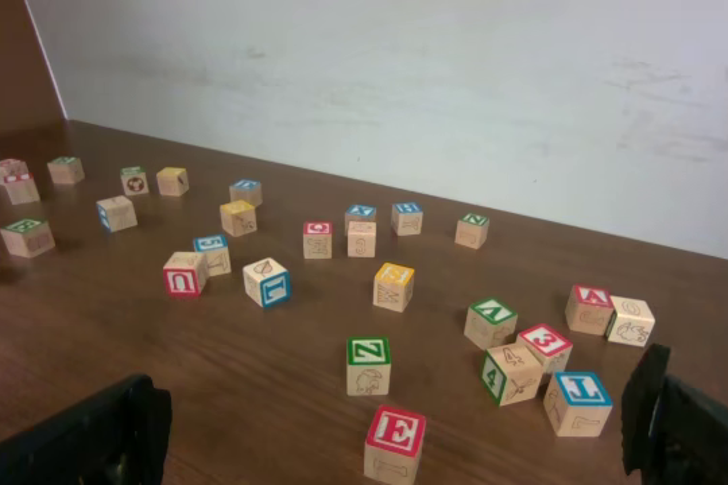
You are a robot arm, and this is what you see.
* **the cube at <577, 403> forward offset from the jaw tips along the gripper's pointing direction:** 6 inches
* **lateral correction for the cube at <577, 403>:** Right
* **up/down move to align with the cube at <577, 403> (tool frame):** Down 6 inches
